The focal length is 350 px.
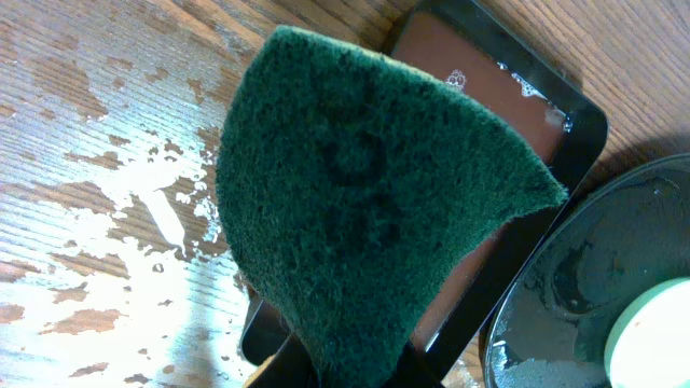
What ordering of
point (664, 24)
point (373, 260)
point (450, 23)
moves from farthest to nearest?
point (664, 24), point (450, 23), point (373, 260)

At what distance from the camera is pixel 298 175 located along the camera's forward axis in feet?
0.218

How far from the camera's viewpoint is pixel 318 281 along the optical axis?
0.218 ft

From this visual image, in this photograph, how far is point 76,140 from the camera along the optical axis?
201 mm

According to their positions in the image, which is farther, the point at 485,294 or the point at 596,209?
the point at 596,209

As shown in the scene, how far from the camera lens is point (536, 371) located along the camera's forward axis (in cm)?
41.3

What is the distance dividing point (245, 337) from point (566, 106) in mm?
289

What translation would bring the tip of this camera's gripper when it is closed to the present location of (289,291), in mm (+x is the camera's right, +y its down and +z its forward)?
(-11, -14, -26)

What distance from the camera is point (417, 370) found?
0.061 metres

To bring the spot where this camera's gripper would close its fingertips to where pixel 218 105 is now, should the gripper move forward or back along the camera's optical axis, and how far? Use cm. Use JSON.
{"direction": "forward", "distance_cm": 12.0}

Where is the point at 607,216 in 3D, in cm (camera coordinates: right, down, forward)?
(25.9, 2.2, 34.6)

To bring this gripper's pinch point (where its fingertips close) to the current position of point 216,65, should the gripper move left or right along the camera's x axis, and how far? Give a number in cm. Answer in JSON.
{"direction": "left", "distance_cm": 7.7}

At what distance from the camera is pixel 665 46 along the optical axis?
0.973 feet

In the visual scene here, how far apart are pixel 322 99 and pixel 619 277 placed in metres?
0.463

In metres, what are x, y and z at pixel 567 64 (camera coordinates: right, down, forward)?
(0.175, -0.104, 0.275)

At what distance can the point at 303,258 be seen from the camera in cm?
6.7

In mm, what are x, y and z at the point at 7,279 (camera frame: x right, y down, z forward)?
(-214, 53, 218)

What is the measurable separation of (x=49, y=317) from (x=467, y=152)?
29.5 centimetres

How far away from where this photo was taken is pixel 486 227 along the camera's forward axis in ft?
0.230

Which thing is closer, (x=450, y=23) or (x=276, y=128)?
(x=276, y=128)

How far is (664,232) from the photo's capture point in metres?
0.381

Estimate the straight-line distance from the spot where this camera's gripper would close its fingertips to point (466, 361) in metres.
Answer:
0.340

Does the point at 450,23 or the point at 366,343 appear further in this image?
the point at 450,23

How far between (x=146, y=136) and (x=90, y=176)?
0.042 meters

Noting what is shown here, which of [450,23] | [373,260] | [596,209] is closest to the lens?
[373,260]

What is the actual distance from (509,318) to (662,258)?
0.205m
